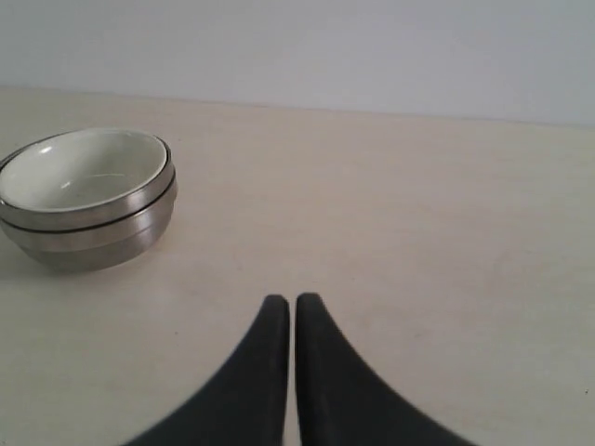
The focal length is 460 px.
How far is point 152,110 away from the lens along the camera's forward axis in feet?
2.187

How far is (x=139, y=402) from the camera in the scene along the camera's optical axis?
0.943ft

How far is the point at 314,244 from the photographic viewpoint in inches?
16.42

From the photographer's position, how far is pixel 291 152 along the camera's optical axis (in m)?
0.563

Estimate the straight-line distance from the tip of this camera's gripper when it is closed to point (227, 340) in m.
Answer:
0.222

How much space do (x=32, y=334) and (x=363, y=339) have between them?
0.237m

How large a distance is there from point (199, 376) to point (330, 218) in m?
0.202

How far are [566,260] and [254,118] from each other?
420 millimetres

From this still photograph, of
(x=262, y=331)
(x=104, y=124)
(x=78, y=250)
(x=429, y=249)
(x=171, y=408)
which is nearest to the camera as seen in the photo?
(x=262, y=331)

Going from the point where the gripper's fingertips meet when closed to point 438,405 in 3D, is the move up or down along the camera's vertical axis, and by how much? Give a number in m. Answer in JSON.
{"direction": "down", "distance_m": 0.094}

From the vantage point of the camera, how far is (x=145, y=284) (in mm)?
373

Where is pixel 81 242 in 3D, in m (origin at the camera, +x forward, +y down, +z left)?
(0.333, 0.028, 0.155)

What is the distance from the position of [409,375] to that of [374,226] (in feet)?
0.538

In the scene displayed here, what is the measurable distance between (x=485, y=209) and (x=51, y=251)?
0.392 m

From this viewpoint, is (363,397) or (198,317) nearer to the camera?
(363,397)

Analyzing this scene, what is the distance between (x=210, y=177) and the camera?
51.1 centimetres

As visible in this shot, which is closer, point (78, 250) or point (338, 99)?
point (78, 250)

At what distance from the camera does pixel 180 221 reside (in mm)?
444

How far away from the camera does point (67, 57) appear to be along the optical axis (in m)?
0.688

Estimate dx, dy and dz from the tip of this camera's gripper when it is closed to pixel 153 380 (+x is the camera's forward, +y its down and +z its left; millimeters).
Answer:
(180, 83, 92)

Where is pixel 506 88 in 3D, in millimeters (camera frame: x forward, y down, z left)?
(619, -154, -281)

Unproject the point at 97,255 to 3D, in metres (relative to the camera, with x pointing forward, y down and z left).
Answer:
(0.352, 0.040, 0.152)

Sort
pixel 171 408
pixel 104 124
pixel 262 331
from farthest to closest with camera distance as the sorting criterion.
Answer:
pixel 104 124, pixel 171 408, pixel 262 331

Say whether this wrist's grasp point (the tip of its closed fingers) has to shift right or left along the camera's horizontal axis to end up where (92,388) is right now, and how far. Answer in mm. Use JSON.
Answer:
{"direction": "left", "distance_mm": 130}

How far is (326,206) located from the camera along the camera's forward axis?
1.534 feet

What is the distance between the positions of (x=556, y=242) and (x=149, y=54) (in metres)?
0.570

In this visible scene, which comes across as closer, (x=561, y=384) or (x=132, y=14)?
(x=561, y=384)
